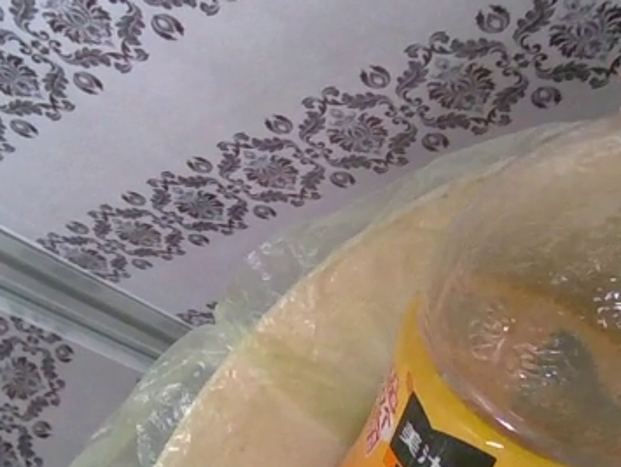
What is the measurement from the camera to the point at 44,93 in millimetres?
353

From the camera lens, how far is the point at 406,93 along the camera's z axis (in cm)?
33.4

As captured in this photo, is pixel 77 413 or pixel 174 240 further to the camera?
pixel 77 413

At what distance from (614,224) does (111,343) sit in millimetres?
468

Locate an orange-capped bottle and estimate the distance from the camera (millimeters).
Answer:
[522, 361], 131 millimeters

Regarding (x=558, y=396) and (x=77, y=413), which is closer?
(x=558, y=396)

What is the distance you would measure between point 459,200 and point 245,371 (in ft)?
0.25

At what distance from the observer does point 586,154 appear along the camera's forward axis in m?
0.14

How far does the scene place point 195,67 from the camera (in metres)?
0.33

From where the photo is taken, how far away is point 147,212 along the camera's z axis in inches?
17.13

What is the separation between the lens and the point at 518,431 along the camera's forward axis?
127 millimetres

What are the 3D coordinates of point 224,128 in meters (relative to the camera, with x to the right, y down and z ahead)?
(-0.045, -0.055, 0.364)

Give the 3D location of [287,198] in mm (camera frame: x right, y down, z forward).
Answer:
(-14, -21, 412)

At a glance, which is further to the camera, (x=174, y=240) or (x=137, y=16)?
(x=174, y=240)

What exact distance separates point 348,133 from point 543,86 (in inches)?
3.83

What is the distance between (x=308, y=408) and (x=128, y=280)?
13.15 inches

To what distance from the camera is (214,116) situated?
14.04 inches

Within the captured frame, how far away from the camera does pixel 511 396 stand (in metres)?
0.13
